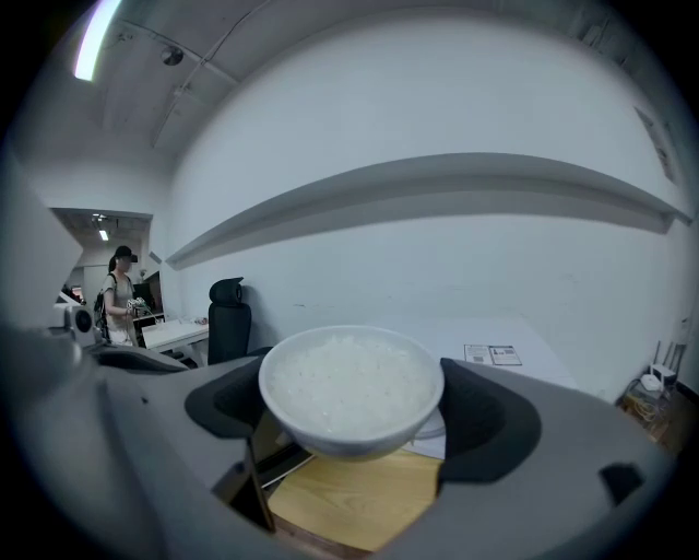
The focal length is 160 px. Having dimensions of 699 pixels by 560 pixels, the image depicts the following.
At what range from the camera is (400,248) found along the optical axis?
64.5 cm

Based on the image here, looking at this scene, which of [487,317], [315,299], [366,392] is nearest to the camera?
[366,392]

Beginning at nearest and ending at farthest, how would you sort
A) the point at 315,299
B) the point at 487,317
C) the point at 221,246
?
the point at 487,317, the point at 315,299, the point at 221,246

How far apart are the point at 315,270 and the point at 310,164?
0.474 m

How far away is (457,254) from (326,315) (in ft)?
2.061

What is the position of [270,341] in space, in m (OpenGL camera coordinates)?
(-0.501, -0.394, -0.944)

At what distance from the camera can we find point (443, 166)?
48.2 centimetres

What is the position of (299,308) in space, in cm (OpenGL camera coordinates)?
(-26.3, -15.6, -83.7)

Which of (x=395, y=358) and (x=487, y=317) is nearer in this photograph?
(x=395, y=358)

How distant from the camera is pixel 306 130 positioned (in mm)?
591

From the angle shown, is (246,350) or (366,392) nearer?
(366,392)

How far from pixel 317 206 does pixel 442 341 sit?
0.772 metres

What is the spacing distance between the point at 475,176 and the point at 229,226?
1.390 metres

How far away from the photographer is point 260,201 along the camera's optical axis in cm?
69.4

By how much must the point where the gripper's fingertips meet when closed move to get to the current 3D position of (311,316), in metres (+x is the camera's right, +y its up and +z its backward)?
(-0.186, -0.136, -0.703)

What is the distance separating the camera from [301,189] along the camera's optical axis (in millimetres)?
633

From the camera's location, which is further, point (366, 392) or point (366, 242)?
point (366, 242)

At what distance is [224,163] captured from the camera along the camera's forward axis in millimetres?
843

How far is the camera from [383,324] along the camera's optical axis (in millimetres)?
676

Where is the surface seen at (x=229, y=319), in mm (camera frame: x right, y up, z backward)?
(-733, -249, -863)

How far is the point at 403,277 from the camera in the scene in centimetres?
64.3

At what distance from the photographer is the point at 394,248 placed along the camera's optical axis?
2.142 ft

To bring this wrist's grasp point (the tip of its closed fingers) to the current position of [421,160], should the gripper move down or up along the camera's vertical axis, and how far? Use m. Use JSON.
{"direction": "up", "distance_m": 0.454}

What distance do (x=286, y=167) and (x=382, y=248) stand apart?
56.3cm

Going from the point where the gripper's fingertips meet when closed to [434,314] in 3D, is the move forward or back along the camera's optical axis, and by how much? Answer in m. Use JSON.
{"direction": "forward", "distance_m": 0.493}

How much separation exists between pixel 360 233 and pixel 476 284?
0.514m

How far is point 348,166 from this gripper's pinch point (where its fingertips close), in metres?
0.625
